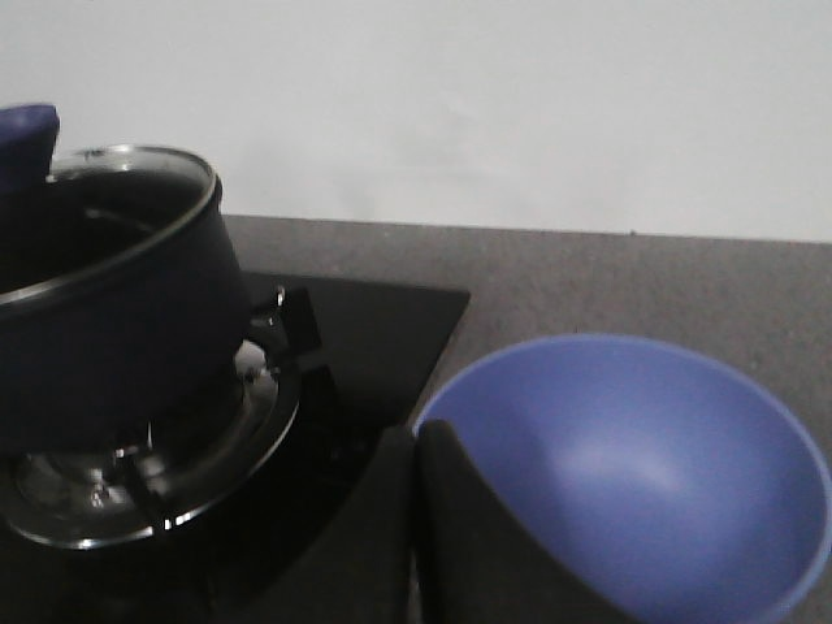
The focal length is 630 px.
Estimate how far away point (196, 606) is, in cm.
28.9
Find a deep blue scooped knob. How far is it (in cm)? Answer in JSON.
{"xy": [27, 126], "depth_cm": 28.5}
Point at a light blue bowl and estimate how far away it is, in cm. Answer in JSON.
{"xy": [651, 467], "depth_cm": 29.3}
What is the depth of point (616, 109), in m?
0.47
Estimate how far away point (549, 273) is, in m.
0.48
